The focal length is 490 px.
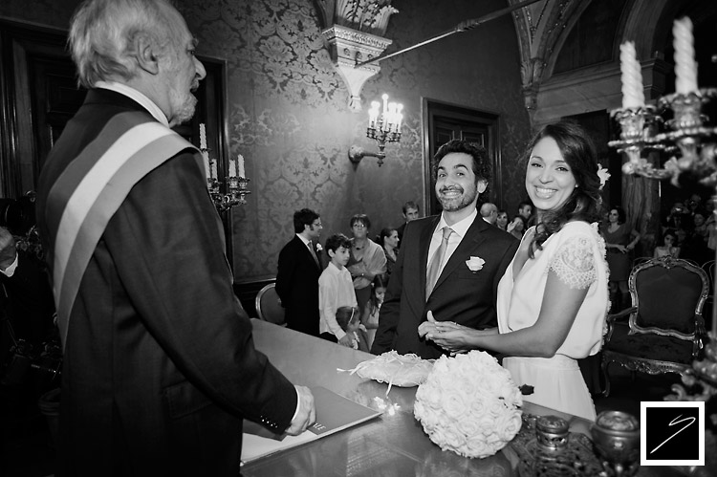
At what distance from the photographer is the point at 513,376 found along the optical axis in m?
1.96

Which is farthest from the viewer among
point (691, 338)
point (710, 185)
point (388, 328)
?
point (691, 338)

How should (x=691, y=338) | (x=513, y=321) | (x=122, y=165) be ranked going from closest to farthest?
(x=122, y=165) → (x=513, y=321) → (x=691, y=338)

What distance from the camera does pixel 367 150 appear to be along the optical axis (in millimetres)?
6785

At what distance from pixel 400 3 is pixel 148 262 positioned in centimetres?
713

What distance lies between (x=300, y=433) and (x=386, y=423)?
27 centimetres

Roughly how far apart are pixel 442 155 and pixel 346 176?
392 centimetres

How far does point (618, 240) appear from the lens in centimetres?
838

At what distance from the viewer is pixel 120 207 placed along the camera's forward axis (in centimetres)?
106

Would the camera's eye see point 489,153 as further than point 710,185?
Yes

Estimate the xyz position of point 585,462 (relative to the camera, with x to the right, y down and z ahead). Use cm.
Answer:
(45, 44, 97)

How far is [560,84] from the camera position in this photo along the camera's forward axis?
9578 mm

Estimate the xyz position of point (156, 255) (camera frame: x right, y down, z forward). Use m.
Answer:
(-0.44, 0.04, 1.05)

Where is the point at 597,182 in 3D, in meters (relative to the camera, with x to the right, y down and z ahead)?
(0.89, -0.21, 1.81)

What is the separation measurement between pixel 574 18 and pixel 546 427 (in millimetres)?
10219

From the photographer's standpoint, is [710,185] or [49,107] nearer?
[710,185]

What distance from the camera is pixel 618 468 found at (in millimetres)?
859

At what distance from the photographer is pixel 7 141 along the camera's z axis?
4145 mm

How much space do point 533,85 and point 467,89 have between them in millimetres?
2039

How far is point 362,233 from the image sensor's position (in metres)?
5.81

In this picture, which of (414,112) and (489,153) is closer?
(414,112)

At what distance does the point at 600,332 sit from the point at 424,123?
6144 mm

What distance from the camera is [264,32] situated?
5.72 m
